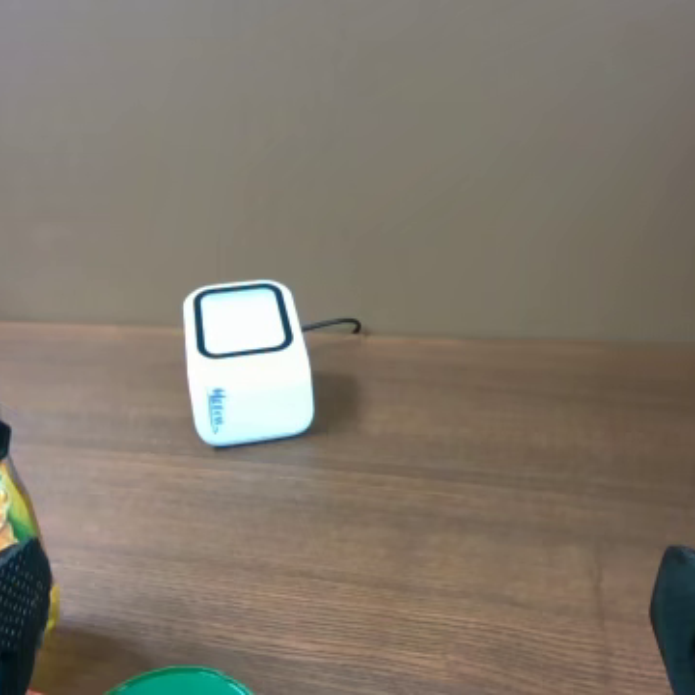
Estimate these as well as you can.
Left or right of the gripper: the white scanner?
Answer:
Left, judging by the image.
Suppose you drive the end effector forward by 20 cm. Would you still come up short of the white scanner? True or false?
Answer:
true
